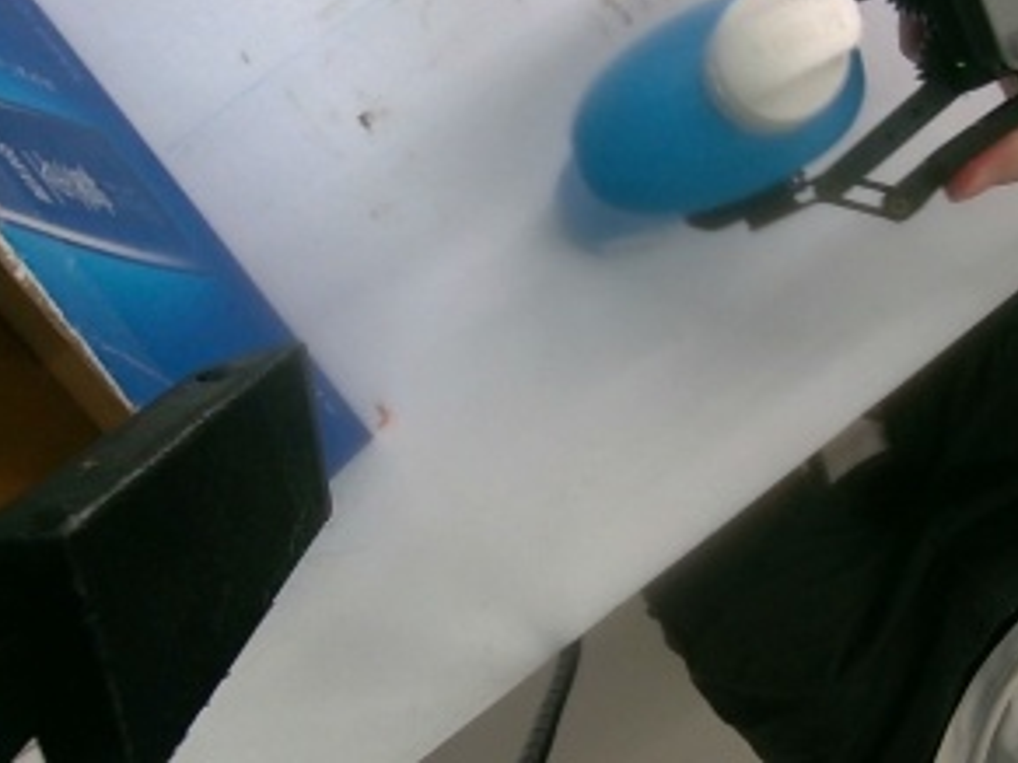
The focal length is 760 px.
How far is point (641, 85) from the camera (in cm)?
19.9
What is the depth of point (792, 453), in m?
0.386
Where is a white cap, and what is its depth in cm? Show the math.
Location: (785, 36)
Edges: (708, 57), (848, 57)
Size in the image = 848 - 708 = 140 px
Actual size ≈ 3.2 cm
Depth = focal length × actual size / size in the image = 760 × 3.2 / 140 = 17.4 cm
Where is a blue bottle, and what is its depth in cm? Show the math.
Location: (725, 103)
Edges: (686, 16), (762, 188)
Size in the image = √((762 - 686)² + (188 - 16)²) = 188 px
Actual size ≈ 4.9 cm
Depth = focal length × actual size / size in the image = 760 × 4.9 / 188 = 19.8 cm
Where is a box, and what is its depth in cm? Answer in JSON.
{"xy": [71, 295], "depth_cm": 19.4}
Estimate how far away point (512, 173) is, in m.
0.356
